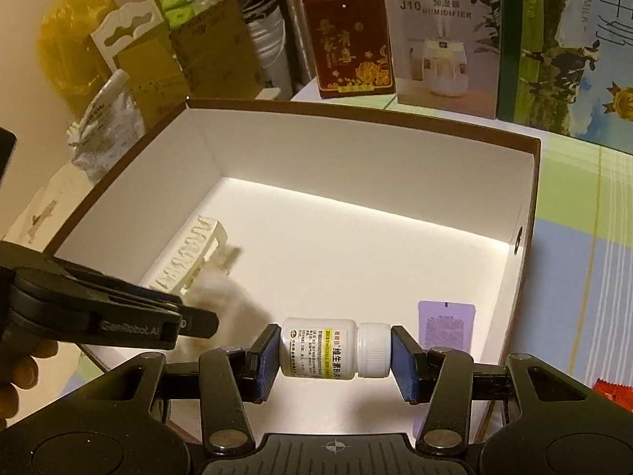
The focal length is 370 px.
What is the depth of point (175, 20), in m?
1.038
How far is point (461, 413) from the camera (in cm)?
6.5
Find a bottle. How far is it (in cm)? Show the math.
Location: (315, 347)
Edges: (334, 378), (336, 319)
Size in pixels = √((336 - 334)² + (378 - 319)²) = 59 px
Actual size ≈ 2.2 cm
Depth = focal length × actual size / size in pixels = 370 × 2.2 / 59 = 13.8 cm
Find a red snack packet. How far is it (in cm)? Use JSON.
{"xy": [627, 398], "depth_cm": 18.0}
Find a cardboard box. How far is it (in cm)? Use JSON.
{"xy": [442, 6], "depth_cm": 32.5}
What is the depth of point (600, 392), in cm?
19.7
